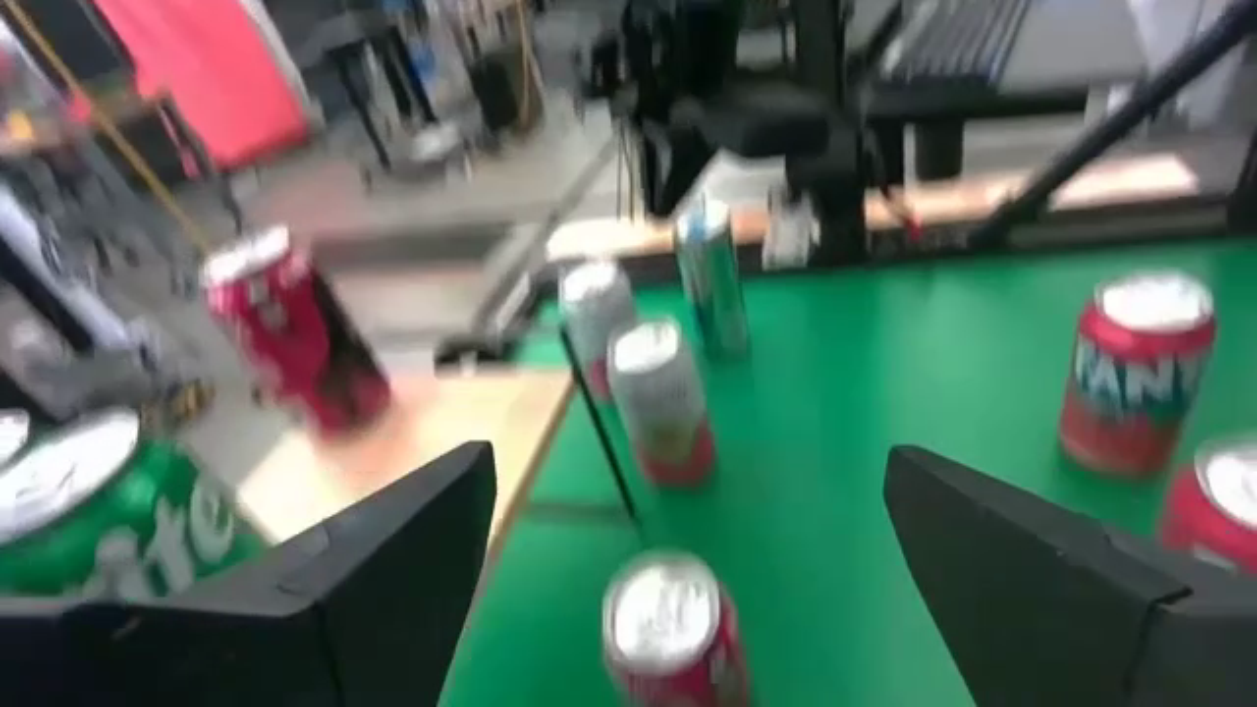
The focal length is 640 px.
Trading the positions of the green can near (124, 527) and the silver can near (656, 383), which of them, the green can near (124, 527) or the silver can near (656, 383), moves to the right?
The green can.
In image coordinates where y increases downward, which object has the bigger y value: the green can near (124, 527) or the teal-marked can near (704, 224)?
The green can.
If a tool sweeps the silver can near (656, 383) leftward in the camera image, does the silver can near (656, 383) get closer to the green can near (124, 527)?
Yes.
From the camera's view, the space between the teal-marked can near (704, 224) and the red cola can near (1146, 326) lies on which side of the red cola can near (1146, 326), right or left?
Left.
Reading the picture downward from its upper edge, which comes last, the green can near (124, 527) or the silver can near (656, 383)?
The green can.
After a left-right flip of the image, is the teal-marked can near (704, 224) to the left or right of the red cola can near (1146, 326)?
Right.
